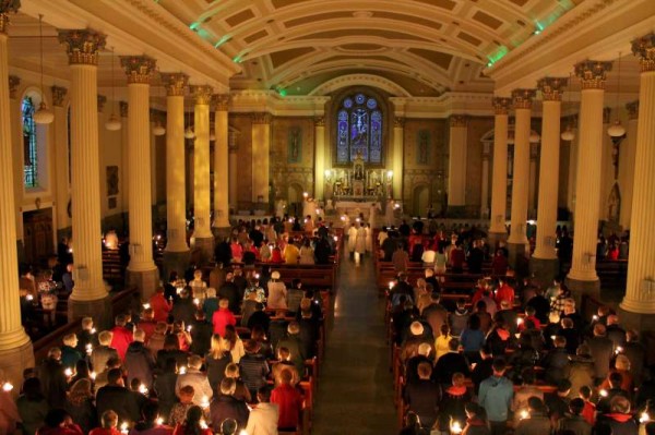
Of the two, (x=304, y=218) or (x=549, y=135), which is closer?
(x=549, y=135)

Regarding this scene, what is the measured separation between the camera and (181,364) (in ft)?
32.2

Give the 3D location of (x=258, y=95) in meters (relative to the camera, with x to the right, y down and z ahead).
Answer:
(-4.04, -7.13, 37.62)

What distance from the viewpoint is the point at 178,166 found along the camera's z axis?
841 inches

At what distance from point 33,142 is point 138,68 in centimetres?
828

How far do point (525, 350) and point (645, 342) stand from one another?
4502 mm

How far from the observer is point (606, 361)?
1073 cm

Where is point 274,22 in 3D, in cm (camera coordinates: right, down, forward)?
(-196, -723, 2388)

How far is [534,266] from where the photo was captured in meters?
20.8

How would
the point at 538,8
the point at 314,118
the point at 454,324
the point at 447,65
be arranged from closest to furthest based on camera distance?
the point at 454,324 → the point at 538,8 → the point at 447,65 → the point at 314,118

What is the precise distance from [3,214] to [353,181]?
30.7 metres

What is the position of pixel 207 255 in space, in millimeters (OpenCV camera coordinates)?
(-4599, 1470, 24812)

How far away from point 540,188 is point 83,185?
46.7ft

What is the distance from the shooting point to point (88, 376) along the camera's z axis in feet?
30.5

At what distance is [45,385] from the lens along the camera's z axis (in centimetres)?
932

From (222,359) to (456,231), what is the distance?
19881mm

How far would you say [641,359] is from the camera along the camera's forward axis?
11086 millimetres

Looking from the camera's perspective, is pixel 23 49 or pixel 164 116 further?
pixel 164 116

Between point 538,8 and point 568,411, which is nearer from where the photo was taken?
point 568,411

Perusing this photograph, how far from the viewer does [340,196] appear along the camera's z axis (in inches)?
1563

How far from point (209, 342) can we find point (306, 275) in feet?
26.6

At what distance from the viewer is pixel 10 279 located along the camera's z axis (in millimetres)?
10750

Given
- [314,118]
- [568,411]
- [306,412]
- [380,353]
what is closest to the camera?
[568,411]
